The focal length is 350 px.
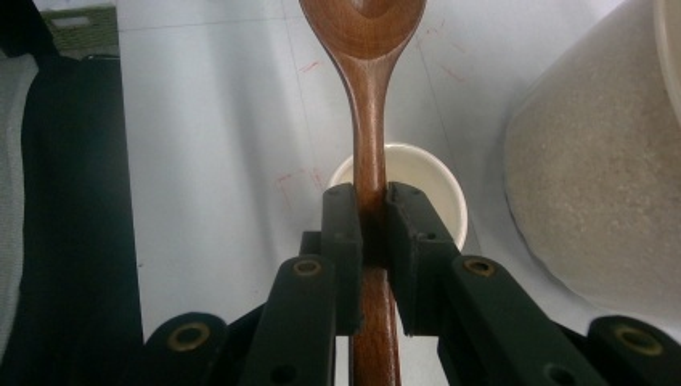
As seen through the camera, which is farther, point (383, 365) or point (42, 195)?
point (42, 195)

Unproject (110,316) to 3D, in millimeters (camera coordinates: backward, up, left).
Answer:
(-241, -86, 160)

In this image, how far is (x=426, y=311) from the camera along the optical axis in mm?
73

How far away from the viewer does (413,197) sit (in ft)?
0.294

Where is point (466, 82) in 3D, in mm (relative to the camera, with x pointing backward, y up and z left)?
(-251, 79, -92)

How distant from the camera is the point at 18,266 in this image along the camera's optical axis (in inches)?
8.82

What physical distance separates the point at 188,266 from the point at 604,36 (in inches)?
9.21

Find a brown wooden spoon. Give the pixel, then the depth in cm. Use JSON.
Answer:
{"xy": [368, 97], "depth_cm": 9.7}

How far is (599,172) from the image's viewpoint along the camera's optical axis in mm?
144

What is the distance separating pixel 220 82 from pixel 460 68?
0.551 ft

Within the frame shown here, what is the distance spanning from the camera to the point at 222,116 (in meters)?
0.218

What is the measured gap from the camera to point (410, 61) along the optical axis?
0.249 meters

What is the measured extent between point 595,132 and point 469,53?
0.138 metres

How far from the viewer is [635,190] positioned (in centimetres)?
13.1

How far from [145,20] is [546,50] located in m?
0.292

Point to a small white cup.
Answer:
(437,193)

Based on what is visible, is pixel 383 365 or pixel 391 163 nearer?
pixel 383 365

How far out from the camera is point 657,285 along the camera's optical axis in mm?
143
